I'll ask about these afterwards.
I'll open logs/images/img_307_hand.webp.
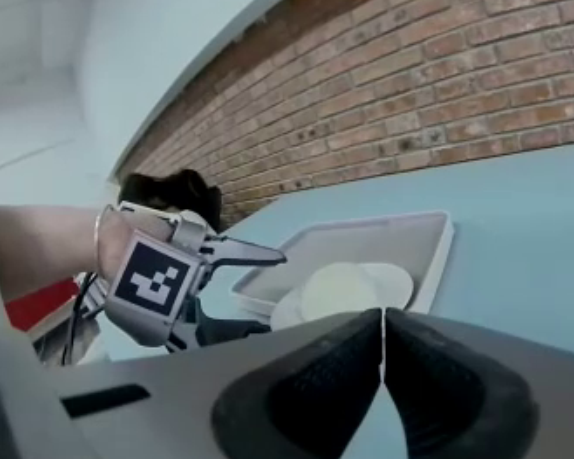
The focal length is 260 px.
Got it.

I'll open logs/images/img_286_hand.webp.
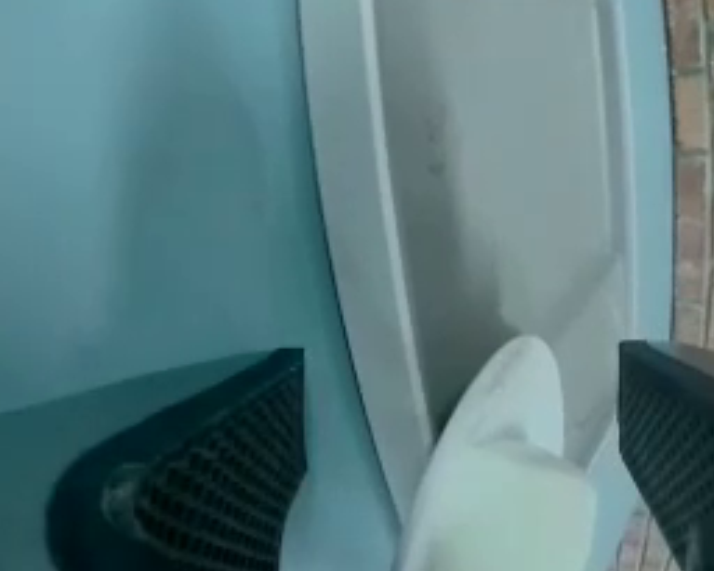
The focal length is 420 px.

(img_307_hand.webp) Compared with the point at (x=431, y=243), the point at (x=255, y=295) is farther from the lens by 11.3 centimeters.
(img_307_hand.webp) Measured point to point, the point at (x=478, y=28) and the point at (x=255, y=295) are 75.9 centimeters apart.
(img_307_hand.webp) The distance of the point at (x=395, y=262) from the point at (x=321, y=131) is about 68.4 centimeters.
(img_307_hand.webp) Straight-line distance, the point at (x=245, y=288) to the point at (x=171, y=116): 157.7 centimeters.
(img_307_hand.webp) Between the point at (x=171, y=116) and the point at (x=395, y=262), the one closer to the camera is the point at (x=395, y=262).
